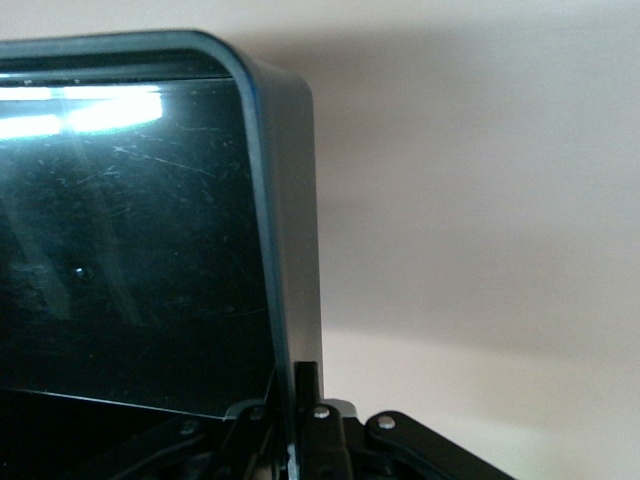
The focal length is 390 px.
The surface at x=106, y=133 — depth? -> Depth: 202mm.
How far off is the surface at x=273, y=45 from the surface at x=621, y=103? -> approx 228mm
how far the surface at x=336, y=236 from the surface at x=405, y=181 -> Best guess: 77mm.
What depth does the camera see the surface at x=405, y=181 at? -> The camera is 296mm from the surface at x=405, y=181.
